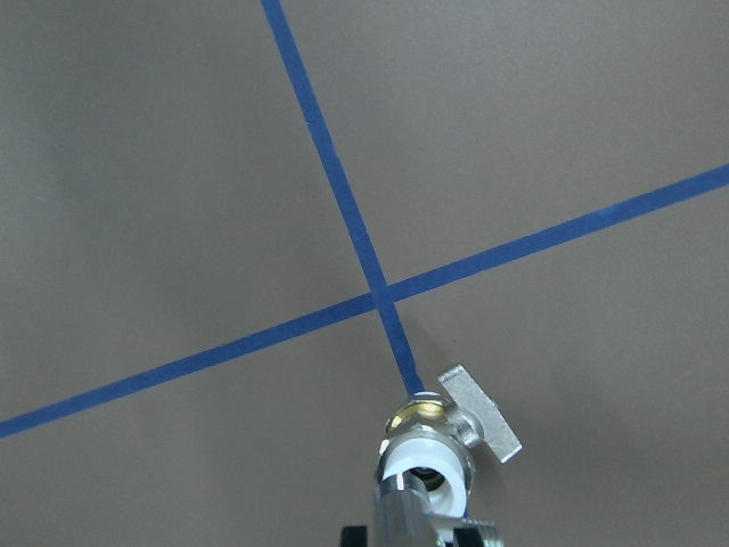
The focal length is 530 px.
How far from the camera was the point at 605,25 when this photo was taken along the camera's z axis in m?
0.271

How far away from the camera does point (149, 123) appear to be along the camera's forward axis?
1.025ft

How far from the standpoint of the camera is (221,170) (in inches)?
12.08

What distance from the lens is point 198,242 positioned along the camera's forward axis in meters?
0.311

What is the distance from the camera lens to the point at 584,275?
0.278 meters

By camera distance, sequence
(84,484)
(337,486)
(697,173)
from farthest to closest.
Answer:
(84,484)
(337,486)
(697,173)

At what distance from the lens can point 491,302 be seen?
11.28 inches

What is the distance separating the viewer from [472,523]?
6.50 inches

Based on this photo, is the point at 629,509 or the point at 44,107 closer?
the point at 629,509

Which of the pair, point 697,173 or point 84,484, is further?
point 84,484

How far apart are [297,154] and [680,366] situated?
9.24 inches

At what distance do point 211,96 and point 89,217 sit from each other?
0.106 m

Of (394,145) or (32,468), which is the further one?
(32,468)

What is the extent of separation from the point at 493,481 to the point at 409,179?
173 mm

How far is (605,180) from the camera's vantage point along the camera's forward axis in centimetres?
27.4

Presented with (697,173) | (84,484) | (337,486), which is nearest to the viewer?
(697,173)

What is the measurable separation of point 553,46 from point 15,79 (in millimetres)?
320

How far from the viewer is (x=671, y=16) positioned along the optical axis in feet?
0.872

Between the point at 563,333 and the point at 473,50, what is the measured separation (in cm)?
15.9

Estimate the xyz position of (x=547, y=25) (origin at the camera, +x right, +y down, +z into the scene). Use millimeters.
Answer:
(96, -129, 276)

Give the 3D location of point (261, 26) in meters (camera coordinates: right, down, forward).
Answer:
(-0.059, -0.140, 0.299)

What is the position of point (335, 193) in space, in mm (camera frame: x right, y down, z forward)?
(-17, -44, 297)

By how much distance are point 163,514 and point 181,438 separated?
0.165 feet
